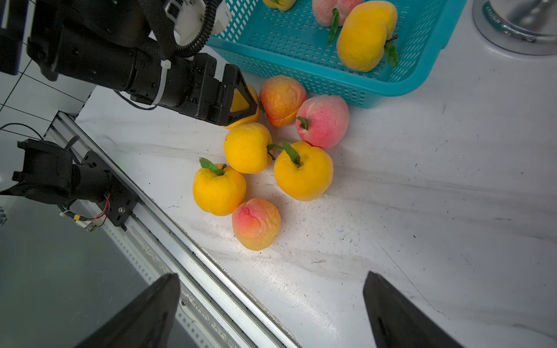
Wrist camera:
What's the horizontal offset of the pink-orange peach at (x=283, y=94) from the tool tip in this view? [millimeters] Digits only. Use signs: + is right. 14
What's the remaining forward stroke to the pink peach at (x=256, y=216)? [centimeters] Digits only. 14.0
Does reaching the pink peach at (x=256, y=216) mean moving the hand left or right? left
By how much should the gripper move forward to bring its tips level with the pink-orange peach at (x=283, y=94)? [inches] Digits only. 9.5
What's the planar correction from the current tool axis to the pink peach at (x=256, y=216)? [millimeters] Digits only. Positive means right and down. -22, 71
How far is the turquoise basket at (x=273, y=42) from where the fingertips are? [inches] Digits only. 16.2
